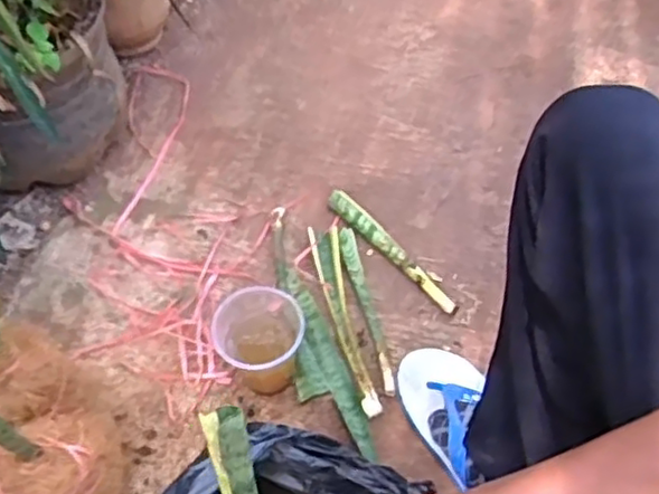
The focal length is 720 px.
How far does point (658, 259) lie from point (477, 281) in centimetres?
44.2

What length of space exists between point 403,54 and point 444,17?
0.394 feet

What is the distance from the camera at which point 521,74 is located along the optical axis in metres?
1.10

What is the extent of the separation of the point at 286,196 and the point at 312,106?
17.5 cm

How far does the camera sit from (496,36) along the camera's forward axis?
115.9 cm

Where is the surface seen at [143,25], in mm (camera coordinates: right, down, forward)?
(-265, -319, 1072)

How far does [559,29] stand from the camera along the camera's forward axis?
1.16 meters

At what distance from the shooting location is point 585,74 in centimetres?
108.9

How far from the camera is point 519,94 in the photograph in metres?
1.08

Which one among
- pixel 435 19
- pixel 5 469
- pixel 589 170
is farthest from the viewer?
pixel 435 19

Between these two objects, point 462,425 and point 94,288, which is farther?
point 94,288

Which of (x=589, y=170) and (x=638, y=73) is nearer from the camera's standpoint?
(x=589, y=170)

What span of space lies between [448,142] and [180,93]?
0.40 m

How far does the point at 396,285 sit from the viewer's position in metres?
0.89

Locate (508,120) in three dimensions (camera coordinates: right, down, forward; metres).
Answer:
(0.265, -0.188, 1.055)

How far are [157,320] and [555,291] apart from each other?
1.695 ft

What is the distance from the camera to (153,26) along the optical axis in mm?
1078

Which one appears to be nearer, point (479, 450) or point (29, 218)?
point (479, 450)

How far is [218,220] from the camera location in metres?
0.95

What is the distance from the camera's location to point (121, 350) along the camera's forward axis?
856mm

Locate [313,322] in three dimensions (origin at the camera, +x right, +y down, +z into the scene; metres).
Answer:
(-0.018, 0.089, 0.858)

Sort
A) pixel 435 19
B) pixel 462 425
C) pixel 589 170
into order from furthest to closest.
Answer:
1. pixel 435 19
2. pixel 462 425
3. pixel 589 170

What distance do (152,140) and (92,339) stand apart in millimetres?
306
